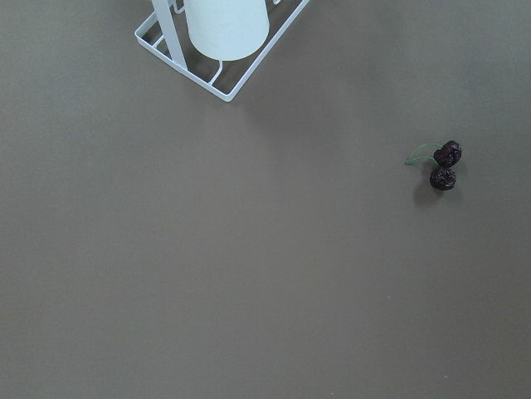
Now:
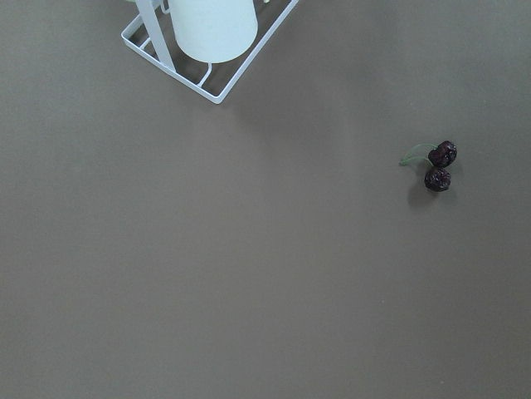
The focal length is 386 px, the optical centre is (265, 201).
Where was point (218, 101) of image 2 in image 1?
[228, 99]
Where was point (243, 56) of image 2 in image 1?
[254, 55]
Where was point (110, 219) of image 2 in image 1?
[121, 212]
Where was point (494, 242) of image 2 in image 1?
[498, 240]
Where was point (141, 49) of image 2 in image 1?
[154, 47]
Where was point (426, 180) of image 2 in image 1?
[431, 179]
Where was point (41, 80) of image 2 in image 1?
[56, 76]
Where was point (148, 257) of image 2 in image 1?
[158, 250]
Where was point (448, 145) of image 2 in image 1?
[453, 145]
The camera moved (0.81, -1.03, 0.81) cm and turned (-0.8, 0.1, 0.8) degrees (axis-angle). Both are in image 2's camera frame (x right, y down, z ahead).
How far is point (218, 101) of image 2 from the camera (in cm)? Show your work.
Same point in image 1: (228, 99)
Lens distortion: small
With the camera's turn undone = (228, 99) rotated by (0.8, -0.1, -0.8) degrees = (226, 94)
Disparity in x = 226 − 218 = 8 px, too small to triangulate
Depth by eye ≈ 42.1 cm
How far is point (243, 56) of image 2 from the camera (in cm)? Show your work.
Same point in image 1: (254, 55)
Lens distortion: small
With the camera's turn undone = (254, 55) rotated by (0.8, -0.1, -0.8) degrees = (251, 49)
Disparity in x = 251 − 243 = 8 px, too small to triangulate
Depth by eye ≈ 43.6 cm
